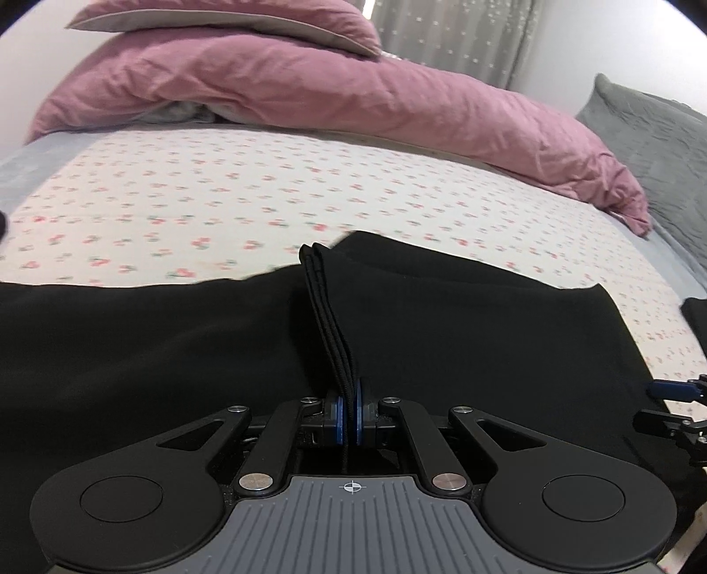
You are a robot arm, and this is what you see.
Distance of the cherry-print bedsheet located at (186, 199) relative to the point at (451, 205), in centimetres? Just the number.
32.6
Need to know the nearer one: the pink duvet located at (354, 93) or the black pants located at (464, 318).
black pants
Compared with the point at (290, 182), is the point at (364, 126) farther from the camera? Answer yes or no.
yes
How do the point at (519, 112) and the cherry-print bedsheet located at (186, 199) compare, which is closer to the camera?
cherry-print bedsheet located at (186, 199)
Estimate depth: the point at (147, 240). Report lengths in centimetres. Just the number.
23.2
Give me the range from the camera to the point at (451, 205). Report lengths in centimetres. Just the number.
41.6
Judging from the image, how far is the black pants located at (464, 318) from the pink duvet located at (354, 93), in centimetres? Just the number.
47.4
